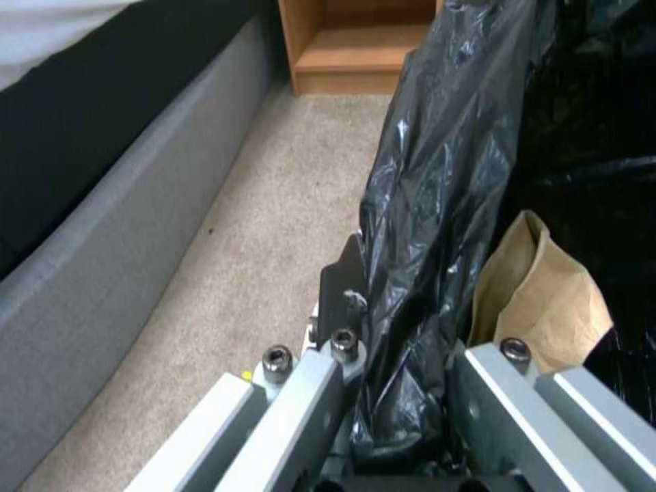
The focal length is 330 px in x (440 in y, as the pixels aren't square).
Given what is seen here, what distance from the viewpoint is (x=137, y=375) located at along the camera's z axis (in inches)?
20.61

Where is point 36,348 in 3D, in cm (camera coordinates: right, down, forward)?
(-37.3, 9.4, 42.0)

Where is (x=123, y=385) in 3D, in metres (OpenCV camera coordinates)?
(-0.321, 0.159, 0.517)

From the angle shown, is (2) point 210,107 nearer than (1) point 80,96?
No

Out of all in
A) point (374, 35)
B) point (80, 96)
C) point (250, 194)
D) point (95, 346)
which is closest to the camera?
point (80, 96)

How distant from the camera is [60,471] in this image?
45.6cm

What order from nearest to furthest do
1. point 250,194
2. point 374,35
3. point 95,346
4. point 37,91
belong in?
point 37,91 → point 95,346 → point 250,194 → point 374,35

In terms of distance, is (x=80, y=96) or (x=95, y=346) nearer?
(x=80, y=96)

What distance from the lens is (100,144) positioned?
0.482m

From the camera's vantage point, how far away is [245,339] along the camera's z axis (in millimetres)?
528

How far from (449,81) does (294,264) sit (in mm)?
497

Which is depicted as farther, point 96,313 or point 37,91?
point 96,313

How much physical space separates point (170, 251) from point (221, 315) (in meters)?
0.147

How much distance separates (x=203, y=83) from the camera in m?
0.655

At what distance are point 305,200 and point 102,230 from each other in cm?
35.8

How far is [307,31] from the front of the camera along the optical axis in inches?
37.58

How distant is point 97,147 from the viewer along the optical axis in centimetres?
47.8

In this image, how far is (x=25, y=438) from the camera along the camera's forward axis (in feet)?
1.442

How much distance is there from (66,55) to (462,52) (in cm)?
50.0

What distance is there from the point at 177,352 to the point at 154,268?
0.124 meters

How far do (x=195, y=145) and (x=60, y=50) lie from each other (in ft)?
0.831

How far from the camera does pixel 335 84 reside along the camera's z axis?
2.993 feet

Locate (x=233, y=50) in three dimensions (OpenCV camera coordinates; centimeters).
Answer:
(-21.4, -33.7, 74.5)
